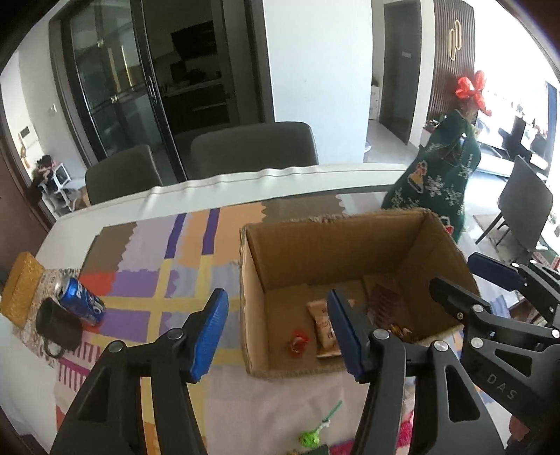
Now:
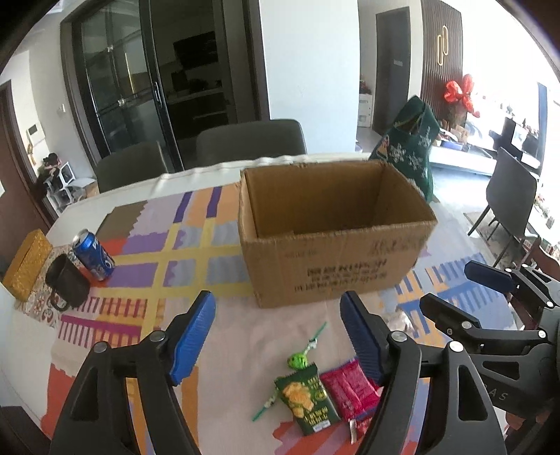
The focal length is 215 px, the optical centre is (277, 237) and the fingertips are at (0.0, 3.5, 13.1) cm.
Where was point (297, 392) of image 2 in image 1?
out of view
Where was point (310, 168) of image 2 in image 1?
[334, 223]
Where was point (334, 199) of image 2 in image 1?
[359, 254]
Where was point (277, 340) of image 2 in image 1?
[286, 414]
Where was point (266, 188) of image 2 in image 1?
[276, 247]
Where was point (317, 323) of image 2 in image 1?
[331, 400]
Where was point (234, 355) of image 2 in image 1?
[241, 427]
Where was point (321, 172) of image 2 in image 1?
[346, 226]
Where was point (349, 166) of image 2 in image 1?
[382, 218]
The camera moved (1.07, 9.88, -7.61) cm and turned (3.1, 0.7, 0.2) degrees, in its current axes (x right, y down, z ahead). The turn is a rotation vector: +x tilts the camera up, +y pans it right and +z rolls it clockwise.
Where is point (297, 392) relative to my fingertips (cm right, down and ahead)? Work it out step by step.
Match in image 1: out of view, so can't triangulate
Estimated depth: about 19.8 cm
Right of the camera: about 2.2 cm
Down from the camera: about 17.5 cm
From the fingertips = (right, down, depth) - fingertips = (2.2, 17.5, 19.8) - (0.0, 3.5, 13.1) = (2.2, 14.0, 6.7) cm
Would closing now pinch that exact spot? no
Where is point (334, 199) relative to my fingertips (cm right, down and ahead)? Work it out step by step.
Match in image 1: (359, 254)
Lens distortion: small
Without the rotation = (359, 254) rotated by (-3.1, -0.7, -0.2) degrees = (357, 265)
Parallax in y = 265 - 199 = 66 px
Pixels from centre = 265 - 237 = 28 px
Depth = (focal length * move down - pixels from centre * move ahead) / parallax = (215 * 9.88 - 28 * (-7.61)) / 66 = (2124.2 - (-213.08)) / 66 = 2337.28 / 66 = 35.4 cm
Right of the camera: about 9.6 cm
Down from the camera: about -6.6 cm
From the fingertips = (right, down, depth) - fingertips = (9.6, -6.6, 35.4) - (0.0, 3.5, 13.1) = (9.6, -10.1, 22.3) cm
Would closing now pinch that exact spot? no
